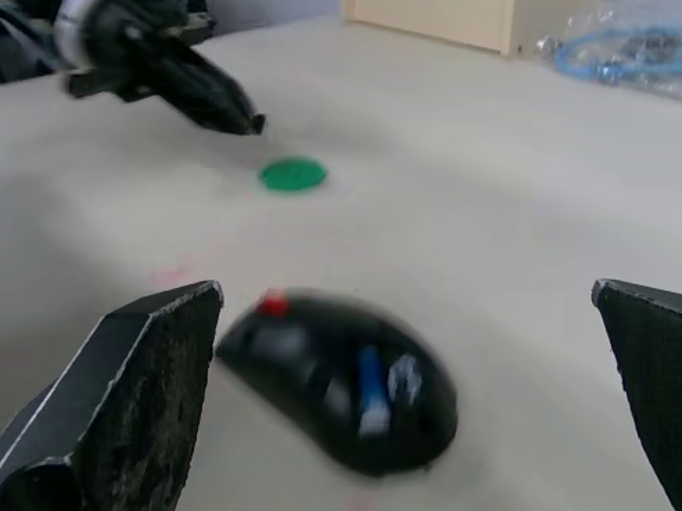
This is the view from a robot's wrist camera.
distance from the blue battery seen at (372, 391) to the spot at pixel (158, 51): 25 centimetres
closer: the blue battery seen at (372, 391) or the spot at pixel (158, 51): The blue battery seen at (372, 391)
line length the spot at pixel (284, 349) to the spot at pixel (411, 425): 6 centimetres
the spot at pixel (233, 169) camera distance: 40 centimetres
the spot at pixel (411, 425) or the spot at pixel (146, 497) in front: The spot at pixel (146, 497)
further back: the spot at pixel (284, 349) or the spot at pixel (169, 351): The spot at pixel (284, 349)
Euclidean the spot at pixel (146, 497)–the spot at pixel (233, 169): 35 centimetres
